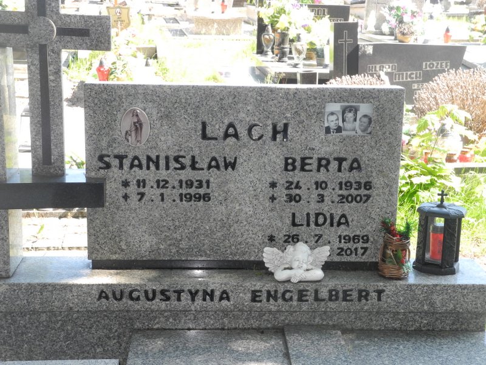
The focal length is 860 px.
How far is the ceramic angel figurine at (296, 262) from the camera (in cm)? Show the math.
Edges: (262, 259), (329, 254)
Actual span ≈ 21.3 cm
Span in the image = √((329 − 262)² + (259 − 254)²) = 67 px
Distance = focal length × actual span ÷ span in the image = 860 × 21.3 ÷ 67 = 273.4 cm
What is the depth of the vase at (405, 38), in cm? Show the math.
Edges: (396, 36), (412, 38)
Actual span ≈ 20.3 cm
Span in the image = √((412 − 396)² + (38 − 36)²) = 16 px
Distance = focal length × actual span ÷ span in the image = 860 × 20.3 ÷ 16 = 1091.1 cm
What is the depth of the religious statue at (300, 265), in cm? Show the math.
Edges: (263, 260), (329, 255)
Actual span ≈ 21.2 cm
Span in the image = √((329 − 263)² + (260 − 255)²) = 66 px
Distance = focal length × actual span ÷ span in the image = 860 × 21.2 ÷ 66 = 276.2 cm
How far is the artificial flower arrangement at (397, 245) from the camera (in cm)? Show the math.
Edges: (390, 219), (389, 278)
Actual span ≈ 18.5 cm
Span in the image = √((390 − 389)² + (278 − 219)²) = 59 px
Distance = focal length × actual span ÷ span in the image = 860 × 18.5 ÷ 59 = 269.7 cm
